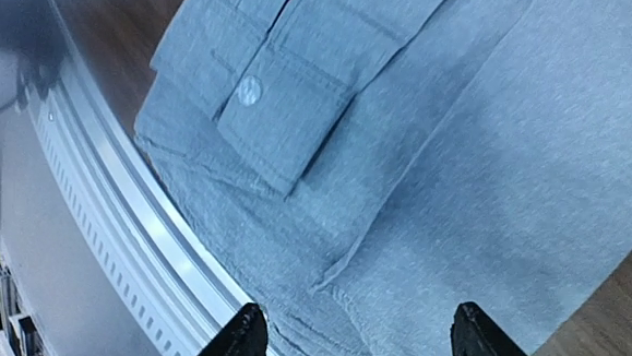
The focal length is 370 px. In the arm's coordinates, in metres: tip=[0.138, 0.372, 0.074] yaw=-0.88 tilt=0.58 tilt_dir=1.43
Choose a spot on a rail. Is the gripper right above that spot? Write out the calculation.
Rail: at (118, 206)
Going straight down, the gripper lands at: (414, 263)
Offset right in the picture: about -0.222 m
Offset up in the picture: about 0.000 m
Picture right, in the arm's axes = (cos(yaw), sin(yaw)) = (cos(-0.88), sin(-0.88)) = (0.637, -0.771)
Picture up, in the arm's axes = (-sin(yaw), cos(yaw)) = (0.771, 0.637)
Move = offset right * picture right + offset up * picture up = -0.222 * (0.637, -0.771) + 0.000 * (0.771, 0.637) = (-0.141, 0.171) m
Goal = tip + move = (0.138, 0.372) + (-0.141, 0.171) = (-0.003, 0.543) m
Length of the move = sqrt((-0.141)^2 + 0.171^2) = 0.222 m
Lined up (within 0.02 m)? 0.222 >= 0.02, so no
